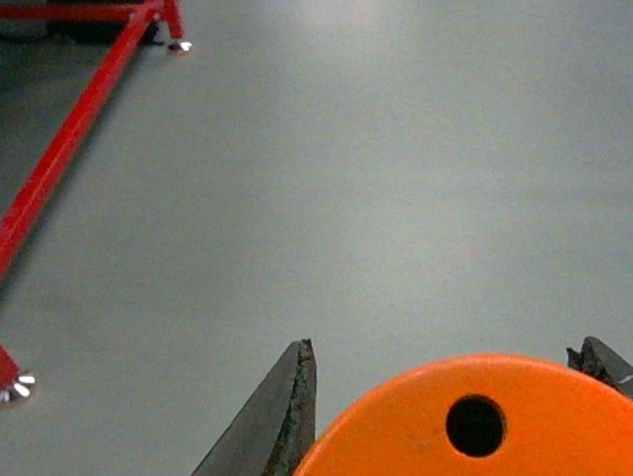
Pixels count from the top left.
**How far from the camera would you say the spot at pixel column 281, row 440 is (inches)?**
3.0

**How far from the camera would you say the spot at pixel column 310, row 405 is (inches)?**
3.7

**How far from the camera would you say the spot at pixel column 372, row 438 is (inches)?**
2.5

**How far from the camera would you say the spot at pixel column 515, row 410 is (inches)?**
2.5

**How far from the camera would you say the spot at pixel column 181, row 57 is (inches)?**
86.3

**How far from the camera would you say the spot at pixel column 438, row 418 is (inches)?**
2.5

